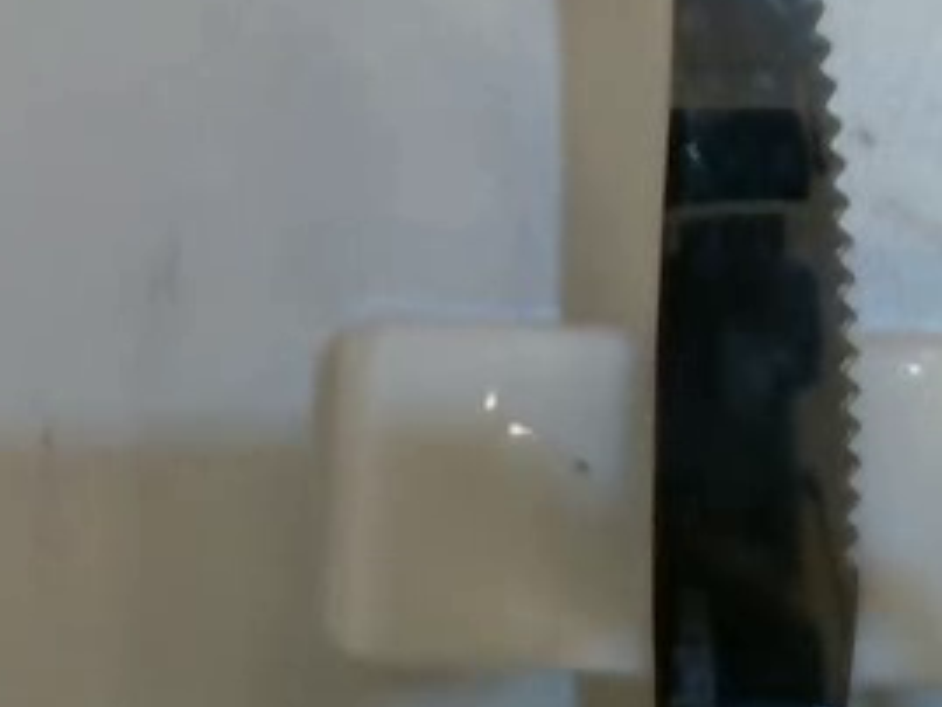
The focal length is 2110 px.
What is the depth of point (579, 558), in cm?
19.4
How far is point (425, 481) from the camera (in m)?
0.197
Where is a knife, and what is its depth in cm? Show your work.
Position in the image: (754, 596)
Edge pixels: (653, 600), (856, 600)
Size in pixels = 856 − 653 = 203 px
True size ≈ 1.7 cm
Depth = focal length × true size / size in pixels = 2110 × 1.7 / 203 = 17.7 cm
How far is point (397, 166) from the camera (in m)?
0.203
